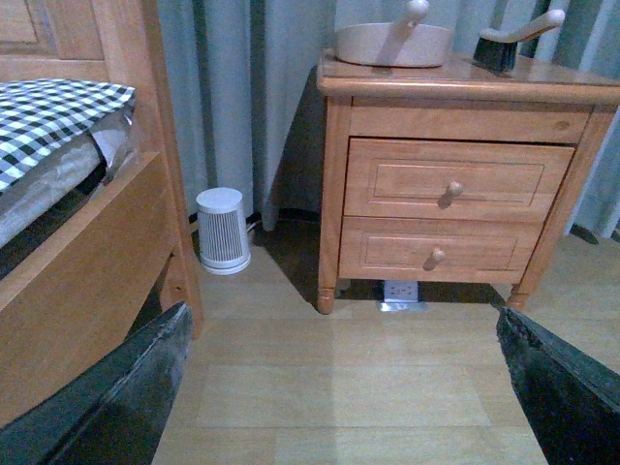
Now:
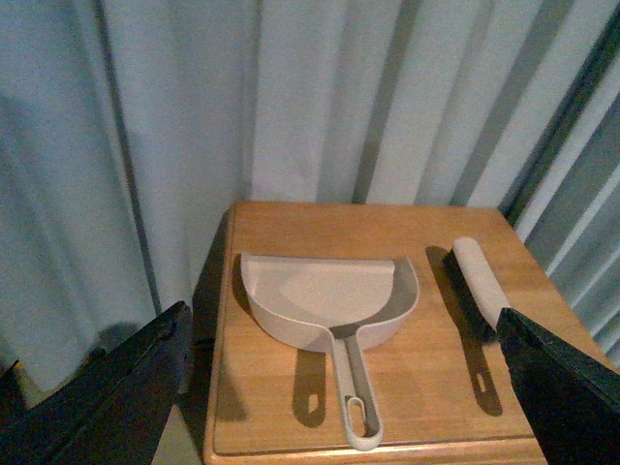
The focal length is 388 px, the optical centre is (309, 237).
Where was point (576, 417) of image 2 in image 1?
on the gripper
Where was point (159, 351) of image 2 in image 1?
on the gripper
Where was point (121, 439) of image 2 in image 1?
on the gripper
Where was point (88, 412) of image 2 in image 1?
on the gripper
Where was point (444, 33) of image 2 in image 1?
out of view
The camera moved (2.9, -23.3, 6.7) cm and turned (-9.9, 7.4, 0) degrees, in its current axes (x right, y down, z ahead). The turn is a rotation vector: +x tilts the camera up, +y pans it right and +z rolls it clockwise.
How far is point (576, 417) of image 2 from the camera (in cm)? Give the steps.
In image 1: it moves with the camera, so can't triangulate
Depth by eye ≈ 7.5 cm
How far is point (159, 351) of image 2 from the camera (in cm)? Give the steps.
In image 1: it moves with the camera, so can't triangulate
Depth by eye ≈ 8.3 cm
